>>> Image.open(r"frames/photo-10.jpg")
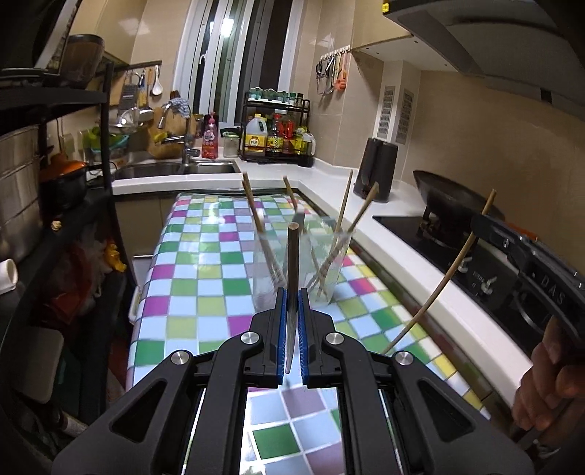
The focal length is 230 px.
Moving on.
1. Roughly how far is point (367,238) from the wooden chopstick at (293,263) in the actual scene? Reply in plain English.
As the crow flies, point (367,238) to the wooden chopstick at (293,263) is 47.9 centimeters.
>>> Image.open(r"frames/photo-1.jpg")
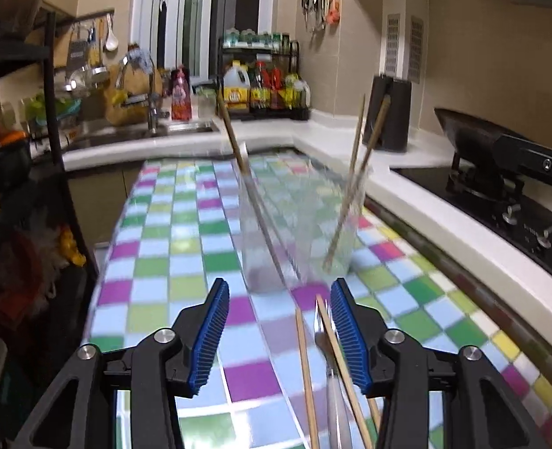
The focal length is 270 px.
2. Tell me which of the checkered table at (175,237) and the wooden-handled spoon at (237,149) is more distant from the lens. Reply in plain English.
When the checkered table at (175,237) and the wooden-handled spoon at (237,149) are compared by camera distance, the farther is the checkered table.
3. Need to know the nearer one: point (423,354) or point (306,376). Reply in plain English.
Measured from the camera, the closer of point (423,354) and point (306,376) is point (423,354).
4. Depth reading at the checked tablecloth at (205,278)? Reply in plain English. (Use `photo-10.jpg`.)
Judging by eye, the checked tablecloth at (205,278) is 40.7 centimeters from the camera.
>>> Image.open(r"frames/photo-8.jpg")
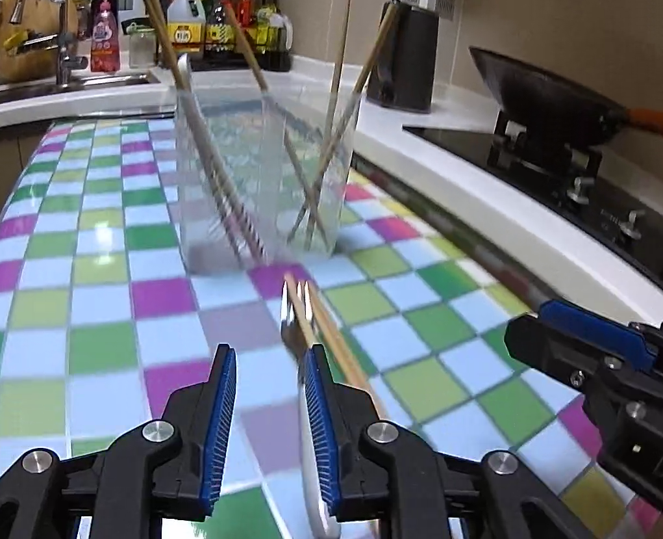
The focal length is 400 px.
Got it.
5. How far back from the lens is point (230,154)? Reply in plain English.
Relative to the camera, point (230,154) sits at a depth of 27.9 centimeters.
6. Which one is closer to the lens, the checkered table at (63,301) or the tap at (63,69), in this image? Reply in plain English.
Measured from the camera, the closer of the checkered table at (63,301) and the tap at (63,69) is the checkered table.
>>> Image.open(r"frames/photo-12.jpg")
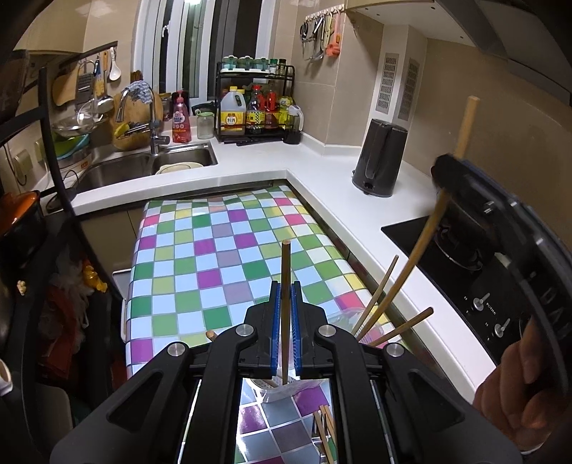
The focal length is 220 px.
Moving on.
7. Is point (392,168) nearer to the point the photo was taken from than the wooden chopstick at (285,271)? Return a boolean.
False
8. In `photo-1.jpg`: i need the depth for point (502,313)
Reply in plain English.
From the lens, point (502,313) is about 27.9 centimeters away.
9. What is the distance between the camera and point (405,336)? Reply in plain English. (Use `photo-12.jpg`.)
The depth at point (405,336) is 35.6 centimeters.
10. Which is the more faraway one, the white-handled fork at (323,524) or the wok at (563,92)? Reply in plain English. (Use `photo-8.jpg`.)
Ranking the white-handled fork at (323,524) and the wok at (563,92) by depth, the farther comes out as the wok.
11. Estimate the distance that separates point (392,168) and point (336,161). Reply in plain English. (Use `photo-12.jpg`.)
Point (392,168) and point (336,161) are 31.1 centimeters apart.
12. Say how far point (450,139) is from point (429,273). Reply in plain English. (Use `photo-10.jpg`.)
Measured in 3D, the distance from point (450,139) to point (429,273) is 74.7 centimeters.
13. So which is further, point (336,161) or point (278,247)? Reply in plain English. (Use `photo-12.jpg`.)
Of the pair point (336,161) and point (278,247), the one farther out is point (336,161).
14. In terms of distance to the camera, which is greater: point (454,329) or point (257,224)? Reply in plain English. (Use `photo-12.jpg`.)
Depth comparison of point (454,329) and point (257,224): the farther is point (257,224).
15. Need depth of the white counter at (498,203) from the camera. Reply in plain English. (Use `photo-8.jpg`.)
Measured from the camera, the white counter at (498,203) is 42.0 centimeters away.
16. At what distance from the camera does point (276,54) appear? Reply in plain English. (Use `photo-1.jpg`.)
The image puts point (276,54) at a depth of 116.9 centimeters.
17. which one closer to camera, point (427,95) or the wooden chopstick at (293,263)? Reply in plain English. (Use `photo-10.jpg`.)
Comparing point (427,95) and the wooden chopstick at (293,263), the smaller distance from the camera belongs to the wooden chopstick at (293,263).
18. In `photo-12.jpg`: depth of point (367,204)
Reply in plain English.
Point (367,204) lies at roughly 63.2 centimeters from the camera.
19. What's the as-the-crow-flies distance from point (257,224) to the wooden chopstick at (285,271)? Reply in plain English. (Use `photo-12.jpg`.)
The real-world distance between point (257,224) and the wooden chopstick at (285,271) is approximately 46.0 centimeters.
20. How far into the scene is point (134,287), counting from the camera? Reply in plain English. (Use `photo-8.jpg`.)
The camera is separated from point (134,287) by 29.0 centimeters.
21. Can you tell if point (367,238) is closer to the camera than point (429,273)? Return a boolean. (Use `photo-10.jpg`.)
False
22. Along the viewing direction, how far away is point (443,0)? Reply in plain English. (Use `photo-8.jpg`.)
The depth at point (443,0) is 92.6 centimeters.
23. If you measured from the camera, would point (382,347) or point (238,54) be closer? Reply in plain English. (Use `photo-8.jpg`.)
Of the two, point (382,347) and point (238,54), the one nearest the camera is point (382,347).
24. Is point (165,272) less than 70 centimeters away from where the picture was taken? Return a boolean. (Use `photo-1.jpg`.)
True
